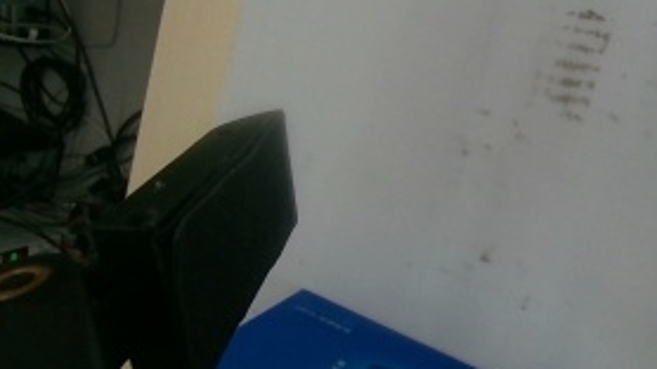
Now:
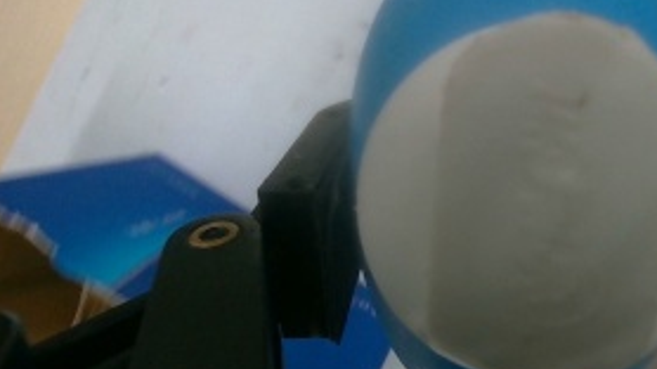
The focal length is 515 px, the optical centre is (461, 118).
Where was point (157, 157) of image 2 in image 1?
[304, 291]
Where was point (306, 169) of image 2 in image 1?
on the gripper
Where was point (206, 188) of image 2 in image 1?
[358, 320]
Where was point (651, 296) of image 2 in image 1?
moved
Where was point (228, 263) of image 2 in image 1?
on the gripper
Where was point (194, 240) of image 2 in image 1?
on the gripper
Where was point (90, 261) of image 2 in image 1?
out of view
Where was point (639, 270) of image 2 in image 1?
out of view
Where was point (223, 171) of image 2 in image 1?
[370, 298]
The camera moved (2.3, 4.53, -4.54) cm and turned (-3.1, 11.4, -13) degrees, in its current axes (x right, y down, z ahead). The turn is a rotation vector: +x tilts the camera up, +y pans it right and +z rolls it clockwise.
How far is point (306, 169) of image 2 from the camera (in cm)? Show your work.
In image 1: it moves with the camera, so can't triangulate
Estimated depth ≈ 8.1 cm
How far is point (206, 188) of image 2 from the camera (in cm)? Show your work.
In image 1: (358, 320)
Lens distortion: small
Without the rotation = (358, 320) rotated by (3.1, -11.4, 13) degrees = (206, 260)
Shift in y = 260 - 188 = 72 px
Pixels from centre = 260 - 118 = 142 px
Depth = (focal length × move down - pixels from centre × move ahead) / shift = (515 × 4.53 - 142 × (-4.54)) / 72 = (2332.95 - (-644.68)) / 72 = 2977.63 / 72 = 41.4 cm
